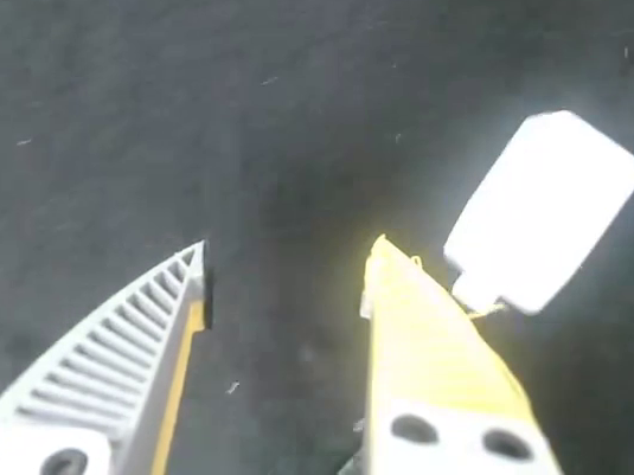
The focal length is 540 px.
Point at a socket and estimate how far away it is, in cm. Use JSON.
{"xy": [544, 209], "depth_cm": 15.2}
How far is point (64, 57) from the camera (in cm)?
16.4
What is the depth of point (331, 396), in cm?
16.4
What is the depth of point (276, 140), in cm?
16.5
